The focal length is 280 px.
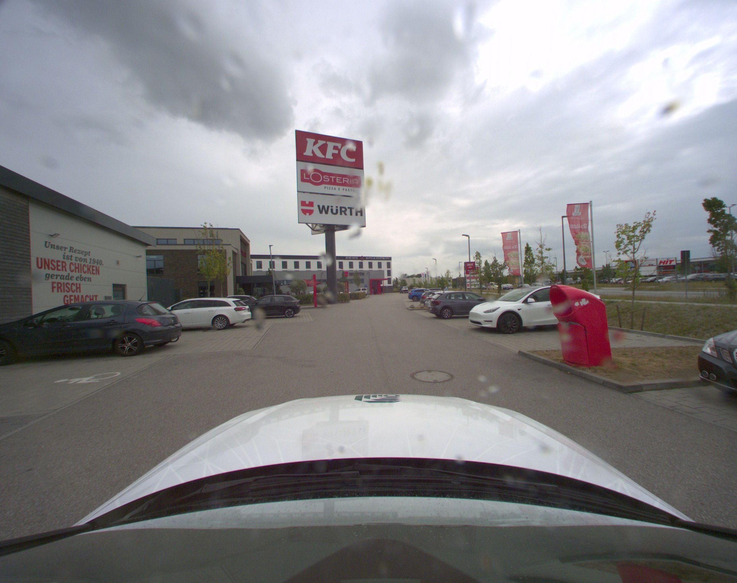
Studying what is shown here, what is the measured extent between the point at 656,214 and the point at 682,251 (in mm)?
9979

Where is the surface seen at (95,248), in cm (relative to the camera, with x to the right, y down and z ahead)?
(-1444, -209, 1433)

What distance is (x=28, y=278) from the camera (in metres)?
10.6

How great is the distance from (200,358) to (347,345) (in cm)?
372

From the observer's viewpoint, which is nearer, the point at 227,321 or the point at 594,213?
the point at 227,321

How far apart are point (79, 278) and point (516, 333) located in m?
19.5

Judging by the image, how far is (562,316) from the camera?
203 inches

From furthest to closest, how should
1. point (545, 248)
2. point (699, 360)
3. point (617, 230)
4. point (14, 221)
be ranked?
point (545, 248) > point (617, 230) > point (14, 221) > point (699, 360)

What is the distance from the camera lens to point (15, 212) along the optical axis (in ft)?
33.7

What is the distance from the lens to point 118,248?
640 inches

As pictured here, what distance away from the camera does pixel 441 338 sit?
8805 mm

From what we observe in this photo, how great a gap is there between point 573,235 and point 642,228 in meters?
3.67

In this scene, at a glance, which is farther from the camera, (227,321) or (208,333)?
(227,321)

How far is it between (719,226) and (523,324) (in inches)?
711

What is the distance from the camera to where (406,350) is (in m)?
7.07

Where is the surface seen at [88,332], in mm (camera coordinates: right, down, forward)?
(-7293, 1087, 7054)

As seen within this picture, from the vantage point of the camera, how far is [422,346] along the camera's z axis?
7554 mm

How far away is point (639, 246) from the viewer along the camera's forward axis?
42.4 feet

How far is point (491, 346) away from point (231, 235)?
113 feet

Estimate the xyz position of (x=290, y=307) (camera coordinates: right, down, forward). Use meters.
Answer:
(-5.54, 1.15, 18.36)

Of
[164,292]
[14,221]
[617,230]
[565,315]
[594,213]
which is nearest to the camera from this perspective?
[565,315]

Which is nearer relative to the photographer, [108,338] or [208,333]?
[108,338]

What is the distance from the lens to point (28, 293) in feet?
34.9
